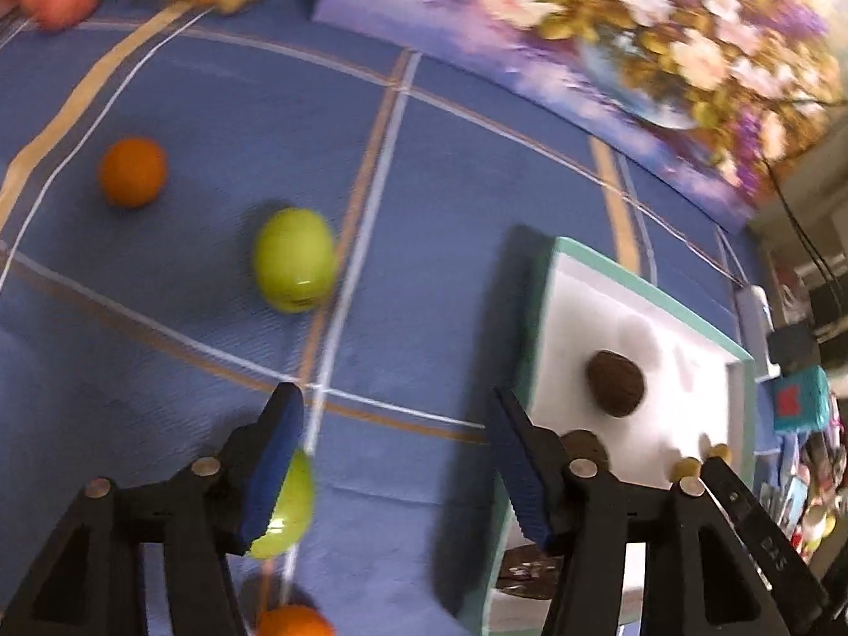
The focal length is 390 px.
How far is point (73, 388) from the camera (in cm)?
13.8
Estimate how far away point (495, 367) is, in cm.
20.9
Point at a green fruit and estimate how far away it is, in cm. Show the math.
Location: (293, 254)
Edges: (294, 208), (294, 312)
Apparent span = 312 − 208 = 104 px
True span ≈ 4.8 cm
Distance = focal length × true span / apparent span = 390 × 4.8 / 104 = 18.0 cm
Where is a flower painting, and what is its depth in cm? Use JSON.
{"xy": [600, 25], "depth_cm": 24.9}
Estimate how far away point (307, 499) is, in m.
0.136
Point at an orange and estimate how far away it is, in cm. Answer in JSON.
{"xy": [134, 165], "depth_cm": 16.2}
